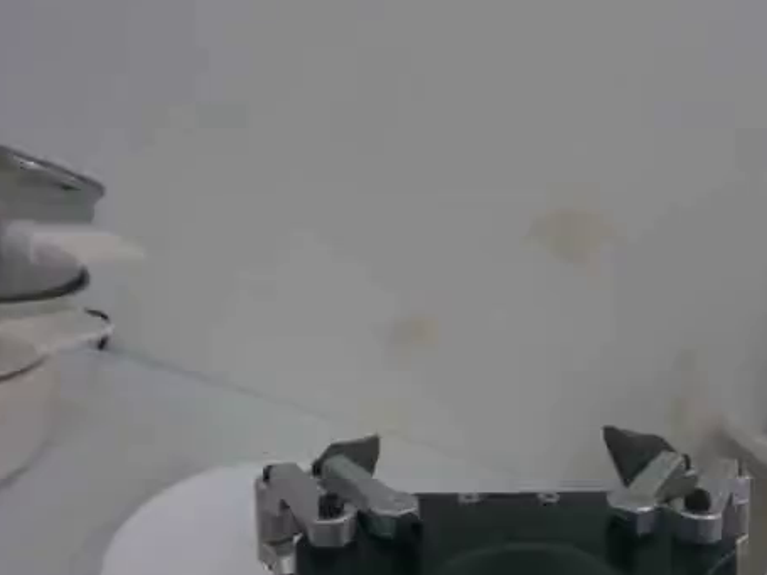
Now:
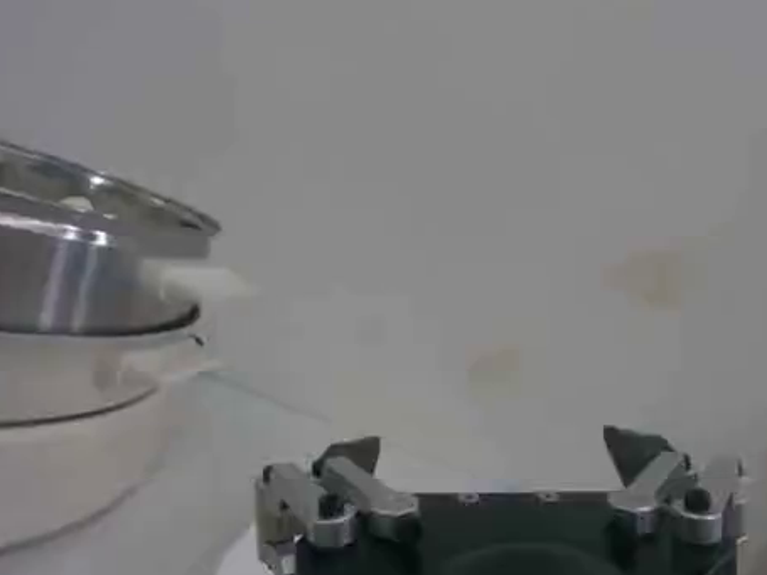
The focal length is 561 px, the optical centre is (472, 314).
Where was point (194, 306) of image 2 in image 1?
[81, 274]
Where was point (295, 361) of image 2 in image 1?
[208, 331]
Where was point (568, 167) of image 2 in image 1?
[477, 125]
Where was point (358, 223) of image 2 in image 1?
[265, 186]
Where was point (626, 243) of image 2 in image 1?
[535, 200]
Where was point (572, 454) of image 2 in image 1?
[492, 408]
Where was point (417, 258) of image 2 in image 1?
[328, 221]
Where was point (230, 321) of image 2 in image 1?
[134, 293]
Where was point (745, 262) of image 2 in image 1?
[649, 215]
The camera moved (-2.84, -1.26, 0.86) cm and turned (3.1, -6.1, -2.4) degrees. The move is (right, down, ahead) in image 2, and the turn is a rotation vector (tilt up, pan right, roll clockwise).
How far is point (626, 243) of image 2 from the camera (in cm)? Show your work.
Same point in image 1: (535, 200)
Lens distortion: small
Corrected for the turn = (535, 200) rotated by (-3.1, 6.1, 2.4) degrees = (600, 234)
Disparity in x = 600 - 626 = -26 px
Pixels from centre = 600 - 472 = 128 px
Depth = (focal length · move right - pixels from centre · move ahead) / disparity = (561 · (-2.84) - 128 · 0.86) / (-26) = (-1593.24 - 110.08) / (-26) = -1703.32 / (-26) = 65.5 cm
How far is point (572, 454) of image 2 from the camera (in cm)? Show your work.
Same point in image 1: (492, 408)
Lens distortion: small
Corrected for the turn = (492, 408) rotated by (-3.1, 6.1, 2.4) degrees = (548, 443)
Disparity in x = 548 - 572 = -24 px
Pixels from centre = 548 - 472 = 76 px
Depth = (focal length · move right - pixels from centre · move ahead) / disparity = (561 · (-2.84) - 76 · 0.86) / (-24) = (-1593.24 - 65.36) / (-24) = -1658.6 / (-24) = 69.1 cm
